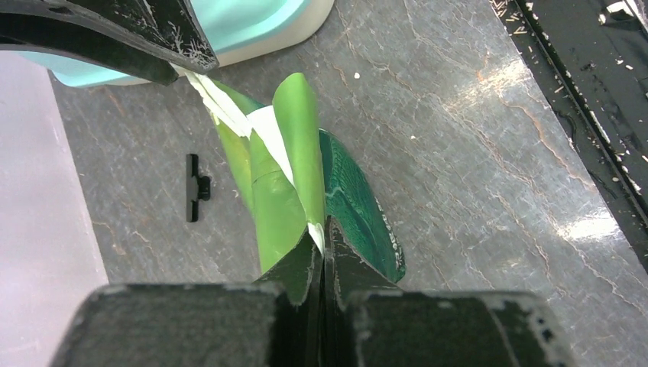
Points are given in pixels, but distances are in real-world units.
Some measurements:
[INFO] line length the spot at (505, 348) to the spot at (572, 328): 360 mm
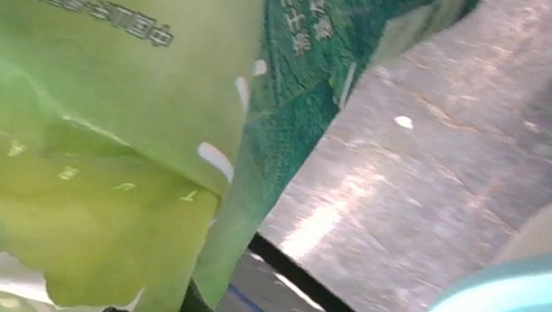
[INFO] line length the spot at (373, 289) to the spot at (466, 113): 152 mm
